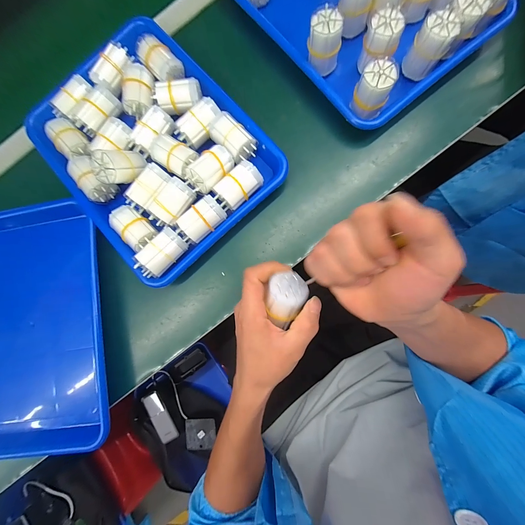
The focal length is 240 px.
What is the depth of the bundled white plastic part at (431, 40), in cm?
28.2
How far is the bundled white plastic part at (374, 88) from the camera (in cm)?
28.8
